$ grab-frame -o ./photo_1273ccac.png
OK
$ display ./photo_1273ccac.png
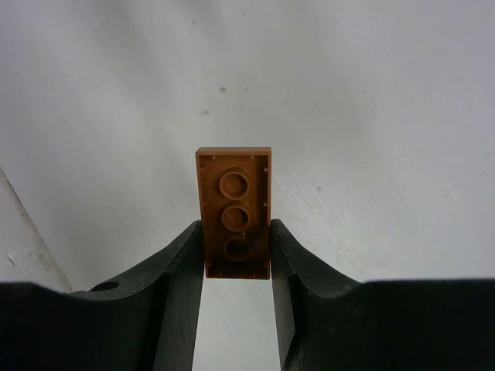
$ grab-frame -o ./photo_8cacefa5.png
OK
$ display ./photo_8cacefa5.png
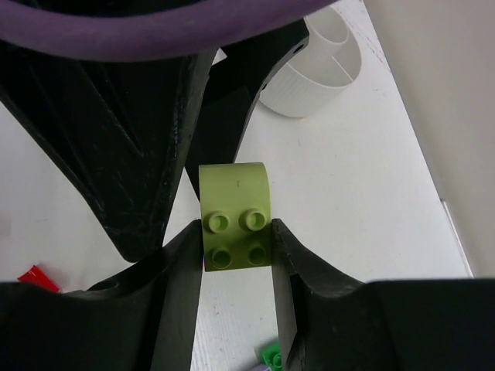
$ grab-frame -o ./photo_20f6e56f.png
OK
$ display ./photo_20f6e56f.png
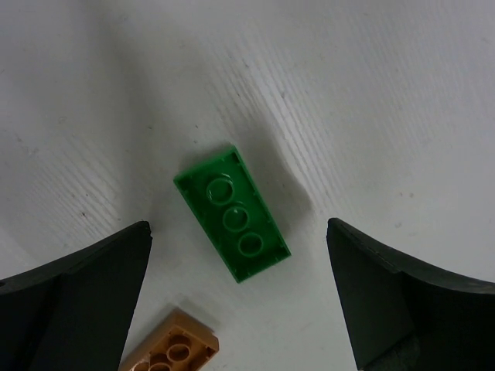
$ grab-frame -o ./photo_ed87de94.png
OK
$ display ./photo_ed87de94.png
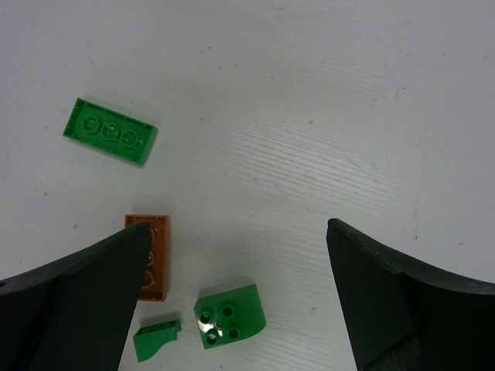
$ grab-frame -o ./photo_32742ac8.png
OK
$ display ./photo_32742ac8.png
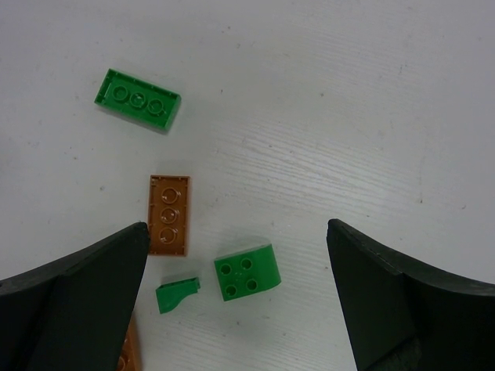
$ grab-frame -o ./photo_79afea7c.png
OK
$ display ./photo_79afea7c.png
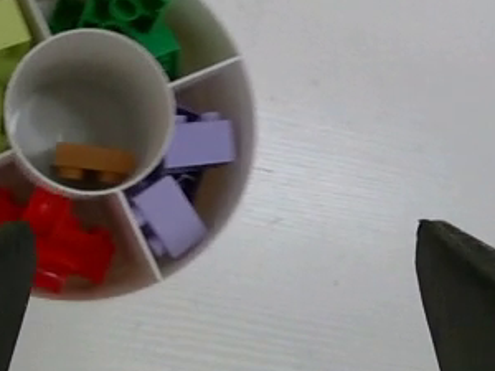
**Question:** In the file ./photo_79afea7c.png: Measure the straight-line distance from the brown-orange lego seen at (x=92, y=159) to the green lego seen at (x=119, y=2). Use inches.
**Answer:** Just about 2.9 inches.

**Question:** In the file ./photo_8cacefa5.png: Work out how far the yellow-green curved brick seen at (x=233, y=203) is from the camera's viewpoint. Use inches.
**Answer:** The camera is 5.4 inches from the yellow-green curved brick seen at (x=233, y=203).

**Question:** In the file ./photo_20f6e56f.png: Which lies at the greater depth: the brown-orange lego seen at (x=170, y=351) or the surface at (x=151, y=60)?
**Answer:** The brown-orange lego seen at (x=170, y=351) is farther.

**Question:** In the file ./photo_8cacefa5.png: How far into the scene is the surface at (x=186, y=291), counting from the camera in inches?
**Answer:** I'd say 3.9 inches.

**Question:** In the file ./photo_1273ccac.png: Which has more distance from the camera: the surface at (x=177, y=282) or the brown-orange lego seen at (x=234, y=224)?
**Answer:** Looks like the brown-orange lego seen at (x=234, y=224).

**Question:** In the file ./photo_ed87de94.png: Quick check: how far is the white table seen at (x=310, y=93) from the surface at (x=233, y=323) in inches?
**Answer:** Roughly 7.3 inches.

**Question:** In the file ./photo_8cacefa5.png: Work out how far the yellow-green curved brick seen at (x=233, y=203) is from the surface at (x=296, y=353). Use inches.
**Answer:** Just about 2.9 inches.

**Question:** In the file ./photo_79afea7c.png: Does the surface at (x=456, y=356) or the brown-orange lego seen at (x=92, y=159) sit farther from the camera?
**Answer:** The brown-orange lego seen at (x=92, y=159), I'd say.

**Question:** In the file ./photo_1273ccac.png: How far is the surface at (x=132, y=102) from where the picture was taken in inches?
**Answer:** About 11.0 inches.

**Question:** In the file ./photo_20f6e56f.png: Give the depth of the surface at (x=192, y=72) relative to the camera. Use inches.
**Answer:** The depth is 5.3 inches.

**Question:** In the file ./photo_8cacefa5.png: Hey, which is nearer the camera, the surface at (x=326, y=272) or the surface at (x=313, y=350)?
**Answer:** The surface at (x=313, y=350) is nearer the lens.

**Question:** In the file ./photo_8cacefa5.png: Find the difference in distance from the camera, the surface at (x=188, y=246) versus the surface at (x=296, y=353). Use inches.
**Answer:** Estimated 1.4 inches.

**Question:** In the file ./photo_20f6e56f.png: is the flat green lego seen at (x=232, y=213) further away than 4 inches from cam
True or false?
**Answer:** true

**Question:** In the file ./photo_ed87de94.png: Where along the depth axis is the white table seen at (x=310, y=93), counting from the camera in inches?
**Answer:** Looks like 9.6 inches.

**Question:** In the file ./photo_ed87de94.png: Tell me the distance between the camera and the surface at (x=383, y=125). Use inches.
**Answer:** The camera is 9.6 inches from the surface at (x=383, y=125).

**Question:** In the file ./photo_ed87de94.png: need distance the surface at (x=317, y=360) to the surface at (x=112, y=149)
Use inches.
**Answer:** Looks like 9.0 inches.

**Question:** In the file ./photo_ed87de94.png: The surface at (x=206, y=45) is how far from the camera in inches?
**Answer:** It's 9.6 inches away.

